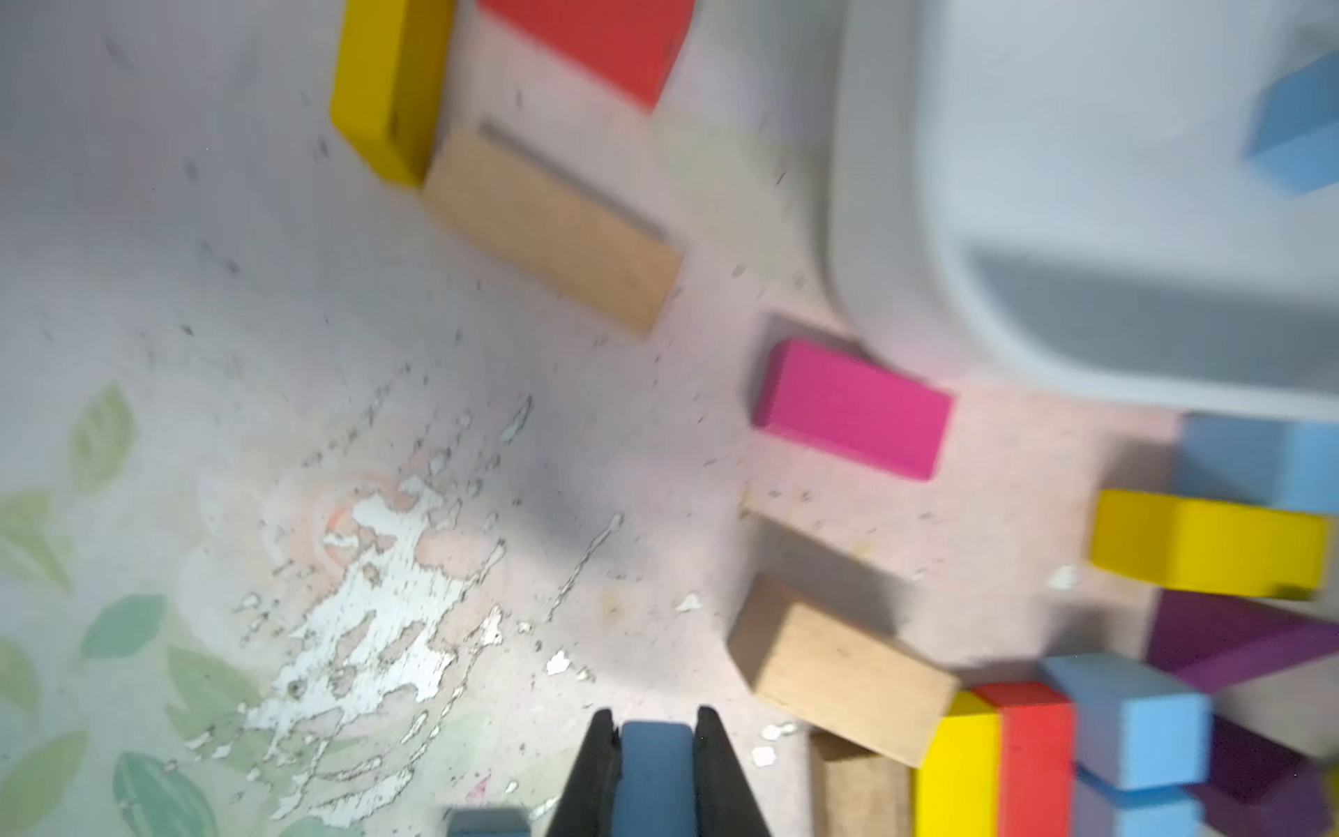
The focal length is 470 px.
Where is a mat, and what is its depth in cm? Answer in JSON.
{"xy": [217, 289], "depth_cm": 13.5}
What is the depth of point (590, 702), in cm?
15.6
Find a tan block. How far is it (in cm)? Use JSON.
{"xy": [841, 681], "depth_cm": 14.0}
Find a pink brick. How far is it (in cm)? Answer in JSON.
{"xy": [851, 409], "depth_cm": 14.7}
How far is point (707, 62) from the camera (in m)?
0.150
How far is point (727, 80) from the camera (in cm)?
15.0
